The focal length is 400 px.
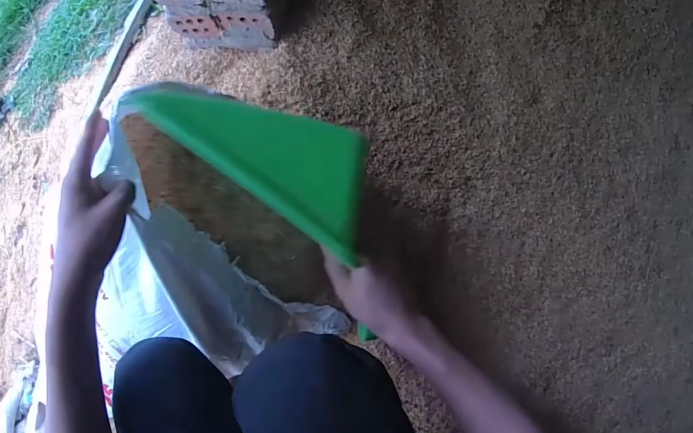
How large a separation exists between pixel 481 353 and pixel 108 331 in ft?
1.99

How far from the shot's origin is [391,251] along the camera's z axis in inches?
25.81

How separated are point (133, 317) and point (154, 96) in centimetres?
31.1

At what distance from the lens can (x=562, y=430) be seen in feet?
1.83

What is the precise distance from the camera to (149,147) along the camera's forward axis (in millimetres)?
439

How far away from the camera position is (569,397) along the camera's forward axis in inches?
22.55

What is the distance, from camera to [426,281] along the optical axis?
2.192ft

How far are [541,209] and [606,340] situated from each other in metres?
0.27

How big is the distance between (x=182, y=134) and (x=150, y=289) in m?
0.23

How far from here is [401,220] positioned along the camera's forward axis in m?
0.67

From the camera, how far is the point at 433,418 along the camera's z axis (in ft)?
1.90

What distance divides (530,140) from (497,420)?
488 mm

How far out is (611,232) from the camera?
2.050 feet

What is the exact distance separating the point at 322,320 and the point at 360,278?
147 millimetres

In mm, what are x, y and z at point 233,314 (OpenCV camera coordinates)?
(-141, 121, 472)

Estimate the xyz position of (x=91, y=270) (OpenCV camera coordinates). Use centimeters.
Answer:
(-20.9, 3.7, 27.6)

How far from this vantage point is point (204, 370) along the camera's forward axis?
1.098 ft

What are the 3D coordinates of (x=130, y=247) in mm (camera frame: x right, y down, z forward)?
(-253, 29, 418)
